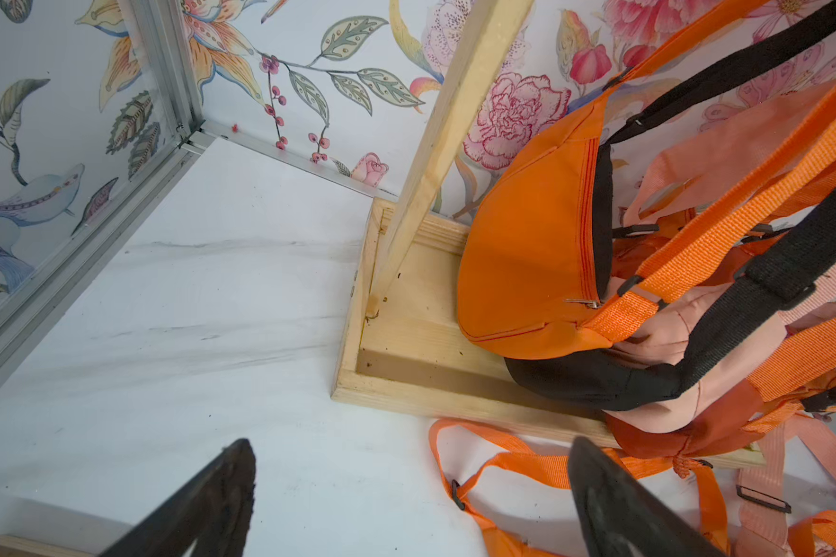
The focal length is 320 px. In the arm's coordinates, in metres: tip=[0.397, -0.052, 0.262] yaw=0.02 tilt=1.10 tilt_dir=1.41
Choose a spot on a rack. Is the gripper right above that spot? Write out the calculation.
Rack: pixel (406, 393)
Going straight down, the gripper lands at: (324, 492)
Offset right in the picture ~ 0.060 m
Offset up in the picture ~ 0.074 m
Picture right, in the arm's axes = (cos(yaw), sin(yaw)) = (cos(0.02), sin(0.02)) = (1.000, 0.020)
Picture up, in the arm's axes = (-sin(yaw), cos(yaw)) = (-0.020, 1.000)
Move = offset right * picture right + offset up * picture up = 0.060 * (1.000, 0.020) + 0.074 * (-0.020, 1.000) = (0.059, 0.075) m
Target = tip + move = (0.397, -0.052) + (0.059, 0.075) = (0.456, 0.023) m
Length of the move = sqrt(0.059**2 + 0.075**2) = 0.095 m
Lined up (within 0.02 m)? 0.095 >= 0.02, so no
